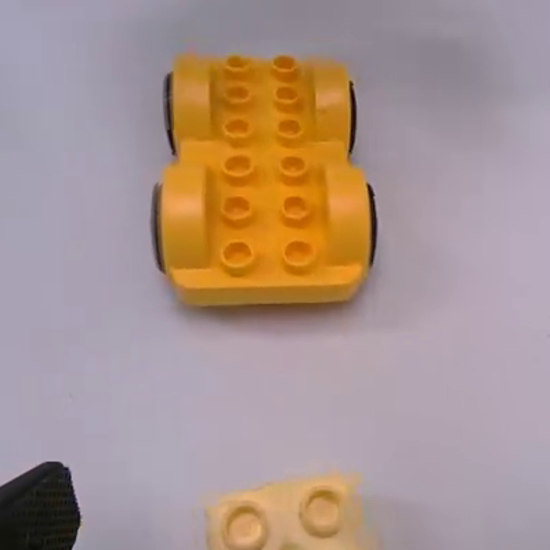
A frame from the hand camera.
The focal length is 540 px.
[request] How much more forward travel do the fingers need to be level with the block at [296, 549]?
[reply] ~6 mm
